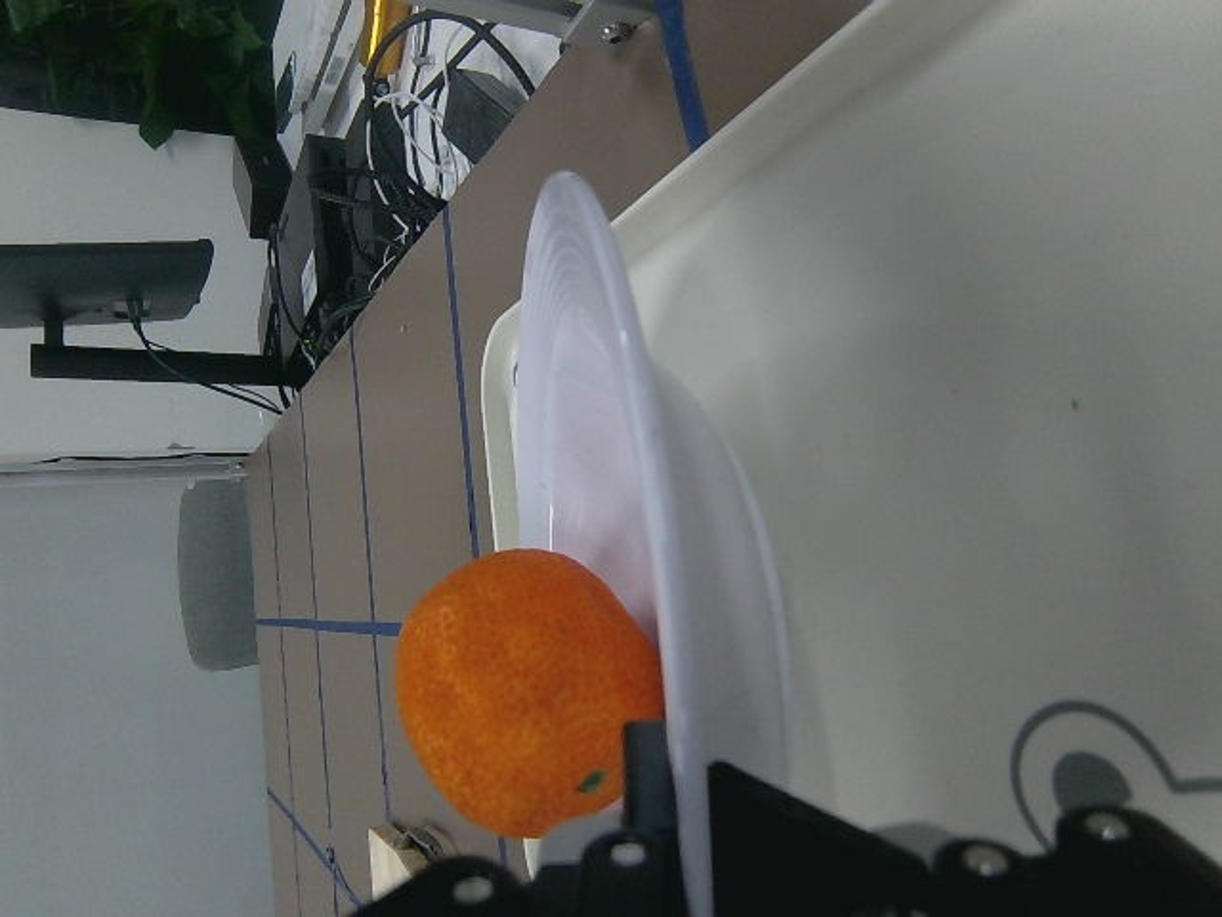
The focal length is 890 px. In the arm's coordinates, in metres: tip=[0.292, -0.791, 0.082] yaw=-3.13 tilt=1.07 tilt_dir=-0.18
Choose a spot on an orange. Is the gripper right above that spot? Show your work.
Orange: pixel (527, 667)
Spot straight below the gripper: (968, 720)
Gap right in the picture ≈ -0.042 m
Gap up in the picture ≈ 0.014 m
Picture right, in the arm's axes = (cos(yaw), sin(yaw)) = (cos(-3.13), sin(-3.13)) = (-1.000, -0.012)
Picture up, in the arm's axes = (-sin(yaw), cos(yaw)) = (0.012, -1.000)
Move = gap right × picture right + gap up × picture up = -0.042 × (-1.000, -0.012) + 0.014 × (0.012, -1.000) = (0.042, -0.013) m
New position = tip + move = (0.292, -0.791) + (0.042, -0.013) = (0.334, -0.804) m
Distance to move = √(0.042² + (-0.013)²) = 0.044 m
Lined up (within 0.02 m)? 0.044 ≥ 0.02, so no
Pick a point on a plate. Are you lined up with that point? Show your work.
Plate: pixel (613, 476)
Spot straight below the gripper: (968, 720)
Gap right in the picture ≈ -0.084 m
Gap up in the picture ≈ 0.058 m
Picture right, in the arm's axes = (cos(yaw), sin(yaw)) = (cos(-3.13), sin(-3.13)) = (-1.000, -0.012)
Picture up, in the arm's axes = (-sin(yaw), cos(yaw)) = (0.012, -1.000)
Move = gap right × picture right + gap up × picture up = -0.084 × (-1.000, -0.012) + 0.058 × (0.012, -1.000) = (0.085, -0.057) m
New position = tip + move = (0.292, -0.791) + (0.085, -0.057) = (0.377, -0.848) m
Distance to move = √(0.085² + (-0.057)²) = 0.102 m
Lined up (within 0.02 m)? 0.102 ≥ 0.02, so no
